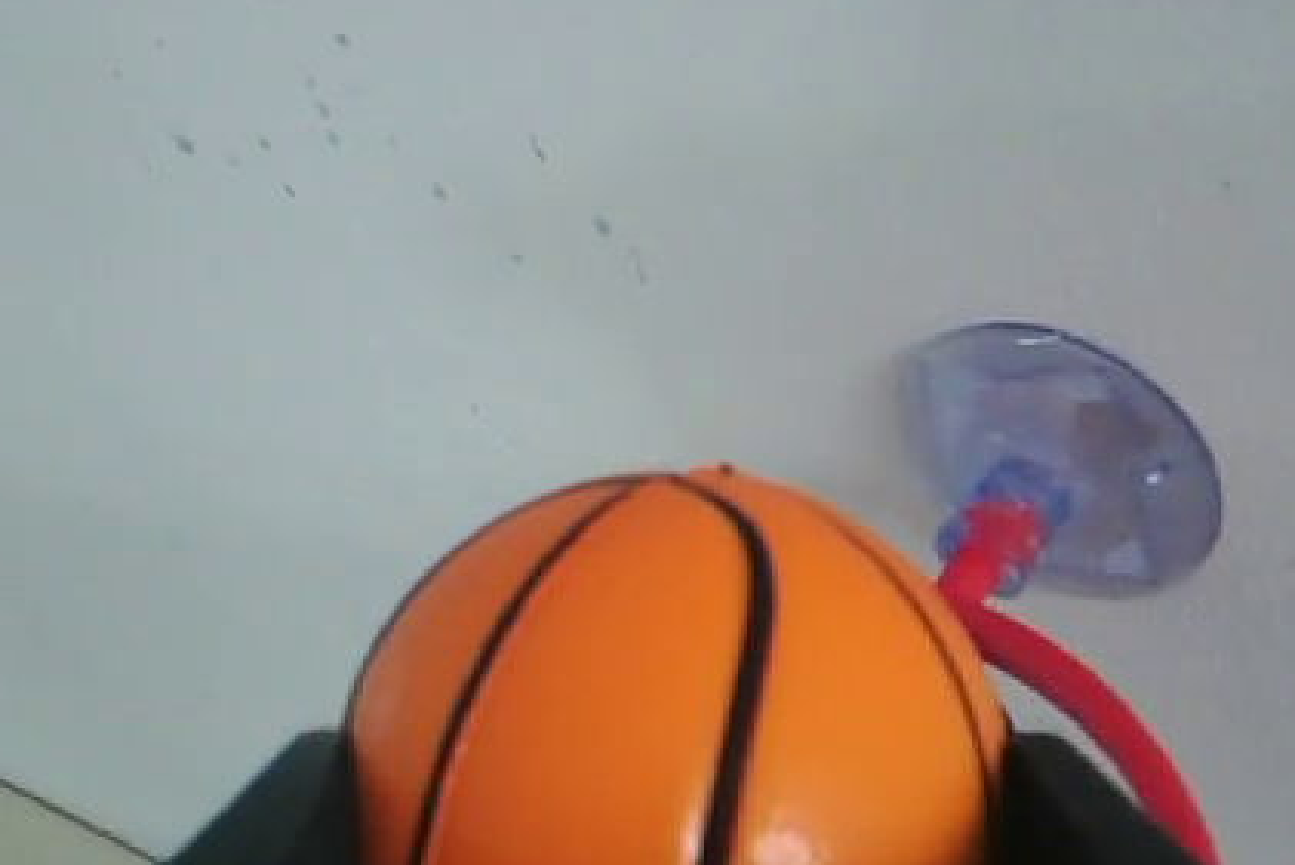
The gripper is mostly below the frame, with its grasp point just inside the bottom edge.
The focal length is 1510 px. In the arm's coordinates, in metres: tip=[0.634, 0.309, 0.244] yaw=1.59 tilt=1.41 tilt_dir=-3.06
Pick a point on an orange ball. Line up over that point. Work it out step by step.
Orange ball: pixel (678, 844)
Going straight down, the gripper lands at: (677, 842)
Gap right in the image ~ 0.007 m
Gap up in the image ~ -0.018 m
Image right, in the arm's axes = (cos(yaw), sin(yaw)) = (cos(1.59), sin(1.59)) = (-0.019, 1.000)
Image up, in the arm's axes = (-sin(yaw), cos(yaw)) = (-1.000, -0.019)
Move = gap right * image right + gap up * image up = 0.007 * (-0.019, 1.000) + (-0.018) * (-1.000, -0.019) = (0.018, 0.007) m
New position = tip + move = (0.634, 0.309) + (0.018, 0.007) = (0.652, 0.316) m
Distance to move = sqrt(0.018**2 + 0.007**2) = 0.019 m
Lined up before moving (within 0.02 m)? 0.019 < 0.02, so yes
